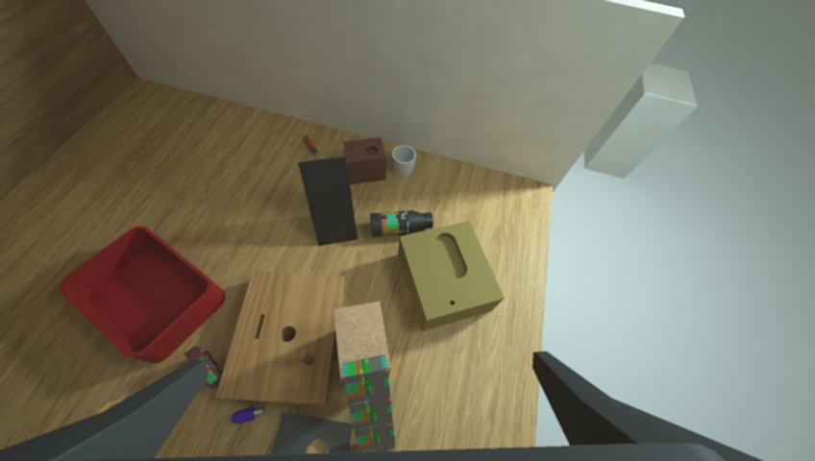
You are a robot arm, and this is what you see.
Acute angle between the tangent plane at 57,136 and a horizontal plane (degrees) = 90
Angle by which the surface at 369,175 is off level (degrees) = 90
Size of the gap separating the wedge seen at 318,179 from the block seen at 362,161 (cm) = 6.2
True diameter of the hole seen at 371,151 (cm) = 2.4
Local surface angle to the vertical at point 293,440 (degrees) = 90
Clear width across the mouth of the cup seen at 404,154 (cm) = 4.1
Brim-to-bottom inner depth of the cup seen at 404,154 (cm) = 4.2
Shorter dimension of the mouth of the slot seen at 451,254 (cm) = 3.3
